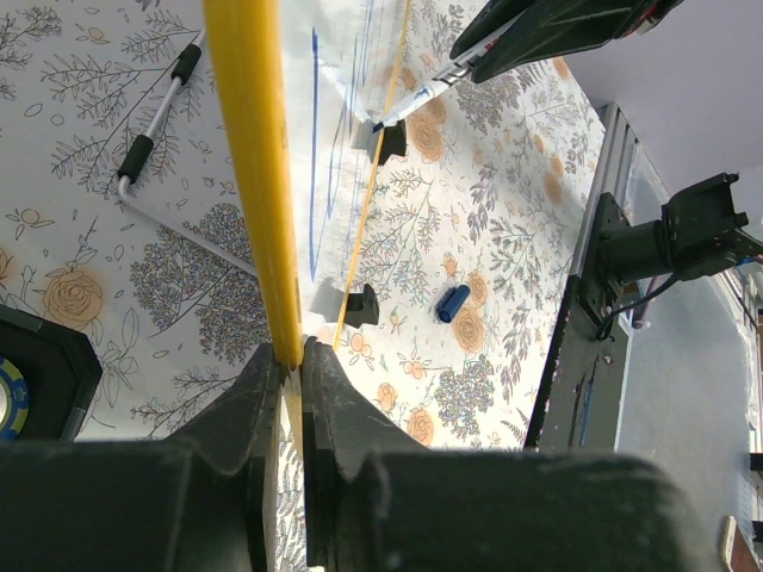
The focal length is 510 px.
Operator: What is the forward (approach-axis) distance from the jaw tips to the marker at [456, 72]? I need it in centimeters.
Robot: 16.4
Operator: Relative to where the hand is now, is the marker at [456, 72] left or right?
Robot: right
